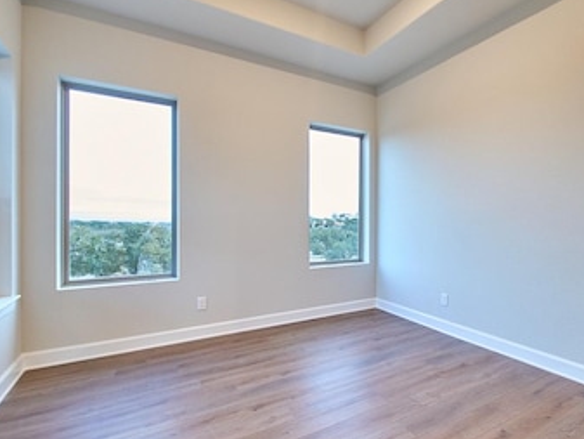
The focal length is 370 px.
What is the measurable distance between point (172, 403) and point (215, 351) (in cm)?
88

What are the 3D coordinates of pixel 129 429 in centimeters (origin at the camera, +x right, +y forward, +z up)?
(-82, 218, -113)

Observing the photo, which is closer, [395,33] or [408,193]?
[395,33]

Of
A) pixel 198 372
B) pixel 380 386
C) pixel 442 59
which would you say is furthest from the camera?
pixel 442 59

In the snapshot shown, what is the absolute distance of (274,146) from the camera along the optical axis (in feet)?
13.1

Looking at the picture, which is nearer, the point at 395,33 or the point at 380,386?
the point at 380,386

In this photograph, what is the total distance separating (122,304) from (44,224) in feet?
2.70

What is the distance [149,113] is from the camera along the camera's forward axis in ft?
12.2

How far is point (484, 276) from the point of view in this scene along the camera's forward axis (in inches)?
116

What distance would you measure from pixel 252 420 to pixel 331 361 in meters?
0.93

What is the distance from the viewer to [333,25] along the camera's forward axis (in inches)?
142

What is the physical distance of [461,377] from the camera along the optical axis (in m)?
2.40

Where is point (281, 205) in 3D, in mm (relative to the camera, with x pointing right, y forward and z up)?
(-31, 4015, 131)

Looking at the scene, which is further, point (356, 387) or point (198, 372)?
point (198, 372)

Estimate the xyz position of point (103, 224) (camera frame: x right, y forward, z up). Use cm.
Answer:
(-150, 358, -6)

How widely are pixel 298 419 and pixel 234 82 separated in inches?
120

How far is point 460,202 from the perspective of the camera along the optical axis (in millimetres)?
3217

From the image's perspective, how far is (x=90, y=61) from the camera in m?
3.39

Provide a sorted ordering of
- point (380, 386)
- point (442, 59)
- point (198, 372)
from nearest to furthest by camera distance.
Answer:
point (380, 386) < point (198, 372) < point (442, 59)

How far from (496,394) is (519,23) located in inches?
107

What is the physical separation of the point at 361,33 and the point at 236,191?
1998mm

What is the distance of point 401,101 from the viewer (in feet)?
13.3

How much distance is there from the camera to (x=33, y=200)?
322 cm
